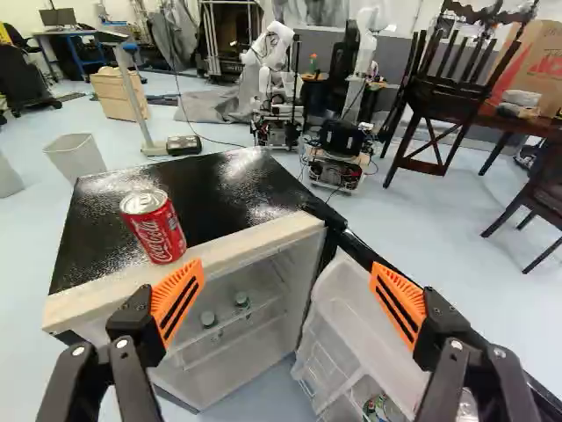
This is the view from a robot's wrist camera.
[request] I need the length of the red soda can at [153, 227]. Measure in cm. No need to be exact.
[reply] 11 cm
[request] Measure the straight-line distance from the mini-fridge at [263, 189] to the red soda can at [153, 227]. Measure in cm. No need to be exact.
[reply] 26 cm
